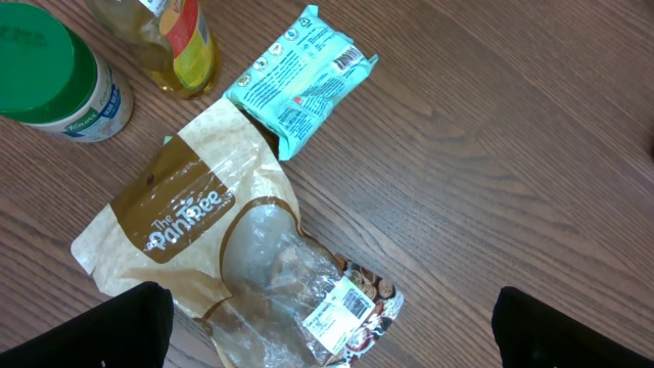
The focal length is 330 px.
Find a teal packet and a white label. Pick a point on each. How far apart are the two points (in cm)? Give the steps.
Teal packet: pixel (301, 77), depth: about 27.4 cm
White label: pixel (337, 312), depth: about 25.3 cm
Offset across the image: about 18.8 cm
Depth offset = 27.4 - 25.3 = 2.1 cm
Distance = sqrt(offset across the image^2 + depth offset^2) = sqrt(18.8^2 + 2.1^2) = 18.9 cm
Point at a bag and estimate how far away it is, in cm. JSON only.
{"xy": [174, 220], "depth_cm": 22.5}
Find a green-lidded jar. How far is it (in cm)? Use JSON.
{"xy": [46, 61], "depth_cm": 18.9}
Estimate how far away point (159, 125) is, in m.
0.28
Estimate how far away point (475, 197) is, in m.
0.31
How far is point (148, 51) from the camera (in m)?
0.21
